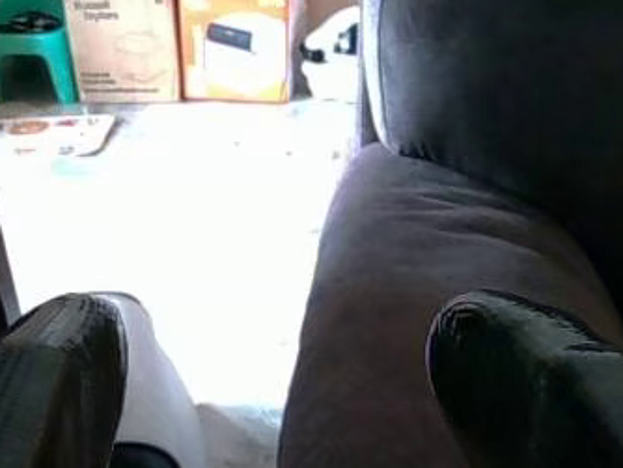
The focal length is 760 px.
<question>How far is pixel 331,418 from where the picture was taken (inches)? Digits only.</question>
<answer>17.5</answer>
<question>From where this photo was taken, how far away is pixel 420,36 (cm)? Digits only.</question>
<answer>77.2</answer>
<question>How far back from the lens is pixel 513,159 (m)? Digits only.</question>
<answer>0.748</answer>
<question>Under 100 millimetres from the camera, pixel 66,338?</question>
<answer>Yep.</answer>
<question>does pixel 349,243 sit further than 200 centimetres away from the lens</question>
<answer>Nope.</answer>
